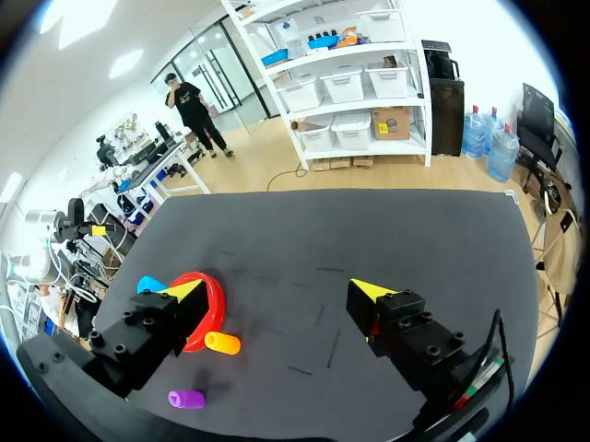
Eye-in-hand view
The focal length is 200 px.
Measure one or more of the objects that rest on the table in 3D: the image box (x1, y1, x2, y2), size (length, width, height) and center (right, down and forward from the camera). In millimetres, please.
1. orange plastic cup: [205, 332, 241, 355]; [31, 29, 53]; [-99, 182, 233] mm

